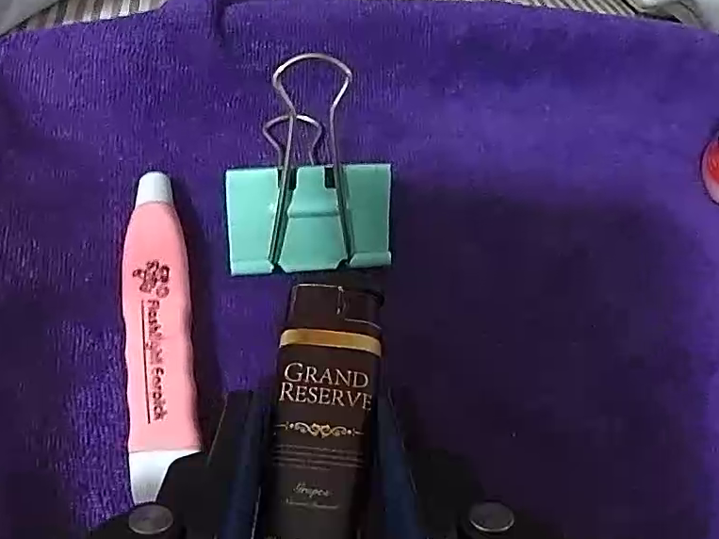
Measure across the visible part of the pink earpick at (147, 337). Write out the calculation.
Real size ≈ 1.5 cm
Opposite edges: (124, 339), (190, 334)
Size in the image = √((190 - 124)² + (339 - 334)²) = 66 px
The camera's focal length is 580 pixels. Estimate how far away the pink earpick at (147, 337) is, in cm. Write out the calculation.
Distance from the camera = focal length × real size / size in the image = 580 × 1.5 / 66 = 13.2 cm
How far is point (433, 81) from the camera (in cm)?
17.8
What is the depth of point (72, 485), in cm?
11.2
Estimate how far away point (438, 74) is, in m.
0.177
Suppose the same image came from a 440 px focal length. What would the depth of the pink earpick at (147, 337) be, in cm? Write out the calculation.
Distance from the camera = focal length × real size / size in the image = 440 × 1.5 / 66 = 10.0 cm
